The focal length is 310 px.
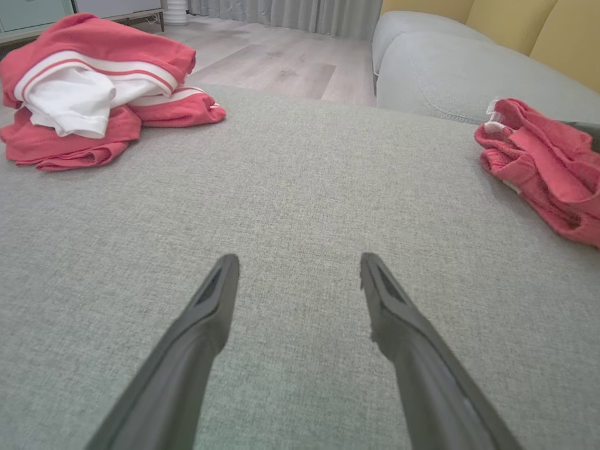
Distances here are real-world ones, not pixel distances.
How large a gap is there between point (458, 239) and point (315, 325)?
0.372 ft

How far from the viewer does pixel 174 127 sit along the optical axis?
292 millimetres

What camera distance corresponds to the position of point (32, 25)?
1.485m

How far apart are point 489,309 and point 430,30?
5.229 feet

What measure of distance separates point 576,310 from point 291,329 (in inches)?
6.25

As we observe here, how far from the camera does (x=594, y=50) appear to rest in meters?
0.937

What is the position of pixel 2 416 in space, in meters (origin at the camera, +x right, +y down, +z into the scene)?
(-0.120, 0.077, 0.112)

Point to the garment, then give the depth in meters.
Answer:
(547, 175), 0.205 meters

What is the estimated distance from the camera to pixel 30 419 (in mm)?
113

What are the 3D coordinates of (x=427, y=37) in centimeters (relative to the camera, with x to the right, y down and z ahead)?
(47.6, -70.3, 115.3)

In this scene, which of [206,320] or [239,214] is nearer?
[206,320]

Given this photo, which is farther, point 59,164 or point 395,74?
point 395,74

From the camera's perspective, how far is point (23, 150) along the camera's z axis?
0.228 metres

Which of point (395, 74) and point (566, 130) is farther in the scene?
point (395, 74)

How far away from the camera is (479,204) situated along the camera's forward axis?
0.740ft

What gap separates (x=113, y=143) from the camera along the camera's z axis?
24.1 centimetres

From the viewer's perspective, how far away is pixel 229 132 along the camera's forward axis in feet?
0.952

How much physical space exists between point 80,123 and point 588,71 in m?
1.363
